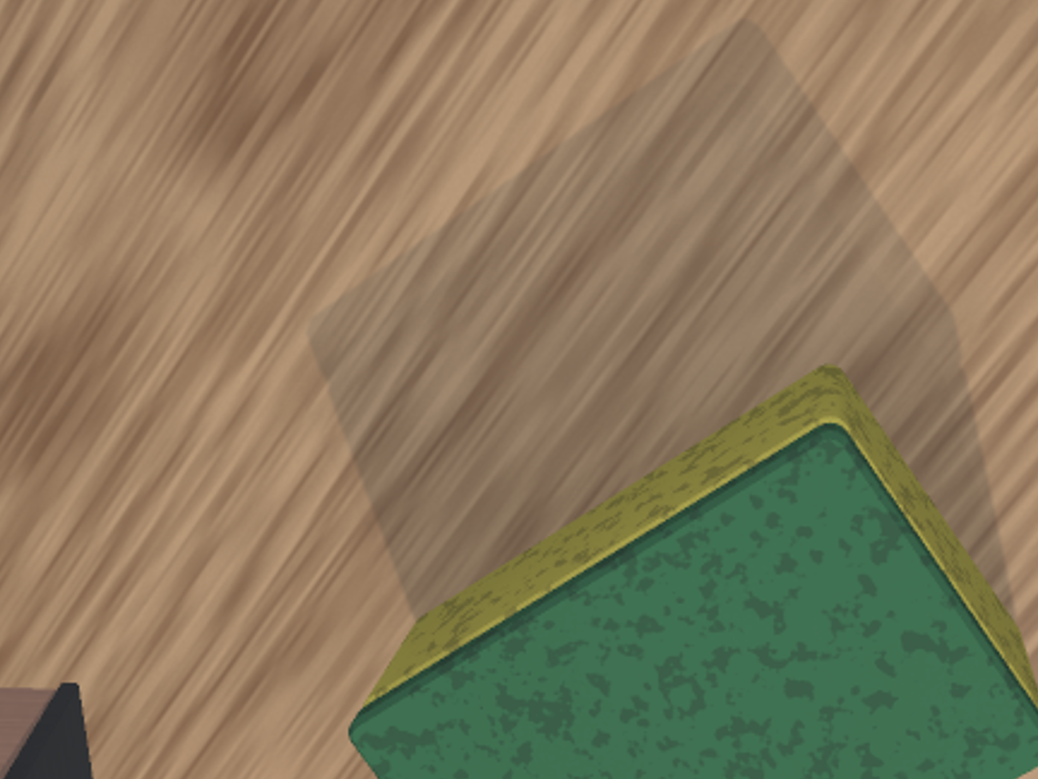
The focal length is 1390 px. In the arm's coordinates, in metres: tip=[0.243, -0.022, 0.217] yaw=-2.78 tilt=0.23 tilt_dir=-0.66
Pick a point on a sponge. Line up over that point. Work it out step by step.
Sponge: at (722, 650)
Spot straight below the gripper: (730, 342)
Offset right in the picture ~ 0.003 m
Offset up in the picture ~ -0.038 m
Picture right, in the arm's axes = (cos(yaw), sin(yaw)) = (cos(-2.78), sin(-2.78)) = (-0.935, -0.354)
Picture up, in the arm's axes = (-sin(yaw), cos(yaw)) = (0.354, -0.935)
Move = offset right * picture right + offset up * picture up = 0.003 * (-0.935, -0.354) + (-0.038) * (0.354, -0.935) = (-0.016, 0.034) m
Goal = tip + move = (0.243, -0.022) + (-0.016, 0.034) = (0.227, 0.012) m
Distance to move = sqrt((-0.016)**2 + 0.034**2) = 0.038 m
Lined up before moving (within 0.02 m)? 0.038 >= 0.02, so no
